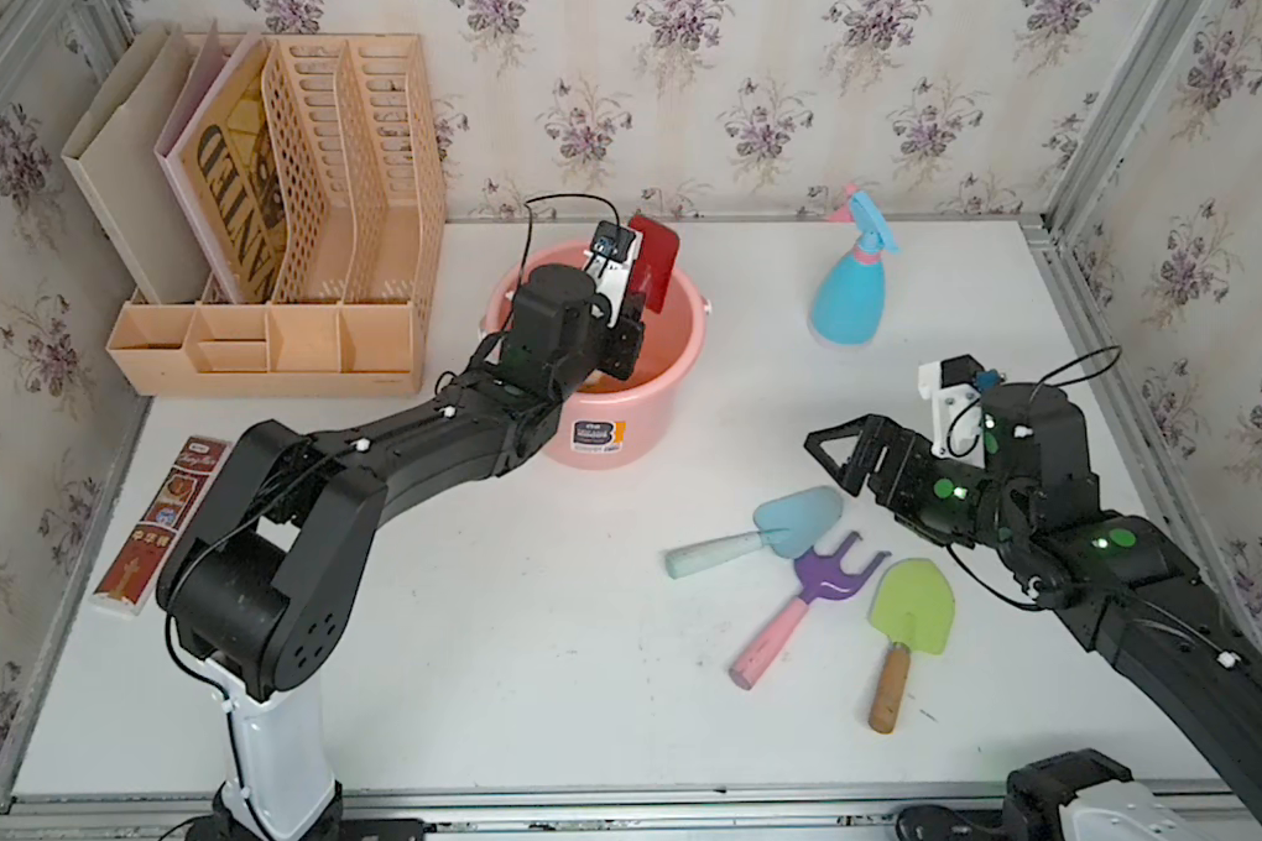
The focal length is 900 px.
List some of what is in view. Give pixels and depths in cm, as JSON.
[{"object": "green shovel wooden handle", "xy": [912, 601], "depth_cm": 88.9}, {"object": "blue pink spray bottle", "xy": [849, 311], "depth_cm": 110.0}, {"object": "pink yellow magazine", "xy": [219, 150], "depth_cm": 94.3}, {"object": "purple rake pink handle", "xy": [817, 575], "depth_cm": 91.0}]
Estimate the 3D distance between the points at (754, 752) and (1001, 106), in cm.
82.6
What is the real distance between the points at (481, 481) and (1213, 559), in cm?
82.3
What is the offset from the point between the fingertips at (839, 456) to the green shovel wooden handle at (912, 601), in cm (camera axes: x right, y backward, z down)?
9.2, -7.8, 15.5
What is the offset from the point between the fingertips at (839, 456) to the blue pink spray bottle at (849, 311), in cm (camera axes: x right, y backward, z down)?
8.8, -28.9, -13.0
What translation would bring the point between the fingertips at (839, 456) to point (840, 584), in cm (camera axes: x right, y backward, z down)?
2.2, -7.9, 13.8
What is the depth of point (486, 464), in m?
0.665
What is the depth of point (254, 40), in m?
1.004
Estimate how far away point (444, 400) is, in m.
0.669
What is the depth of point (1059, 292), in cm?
118.5
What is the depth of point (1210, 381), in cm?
102.5
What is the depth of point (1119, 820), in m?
0.607
